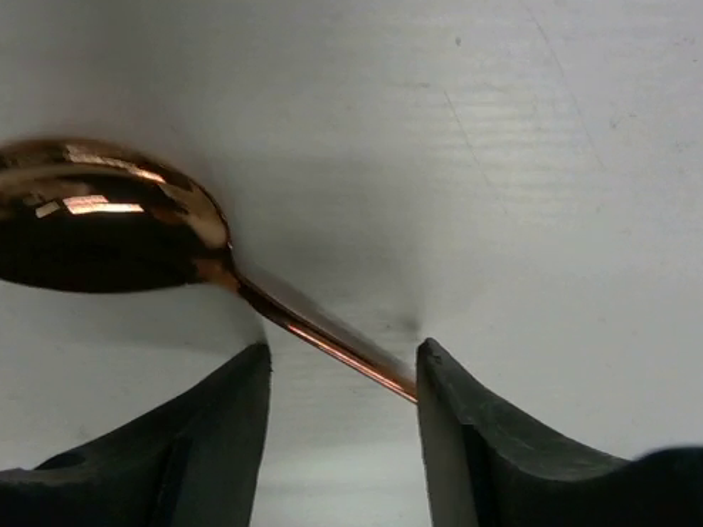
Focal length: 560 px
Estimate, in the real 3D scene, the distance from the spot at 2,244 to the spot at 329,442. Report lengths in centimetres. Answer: 11.4
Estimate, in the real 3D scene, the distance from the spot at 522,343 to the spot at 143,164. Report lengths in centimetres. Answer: 11.6
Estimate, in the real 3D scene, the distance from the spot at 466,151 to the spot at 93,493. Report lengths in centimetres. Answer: 9.7
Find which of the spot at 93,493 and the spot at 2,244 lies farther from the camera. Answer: spot at 2,244
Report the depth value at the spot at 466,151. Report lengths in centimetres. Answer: 12.3
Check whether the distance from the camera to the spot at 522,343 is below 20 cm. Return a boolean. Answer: true
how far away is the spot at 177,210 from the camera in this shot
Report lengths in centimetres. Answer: 11.3
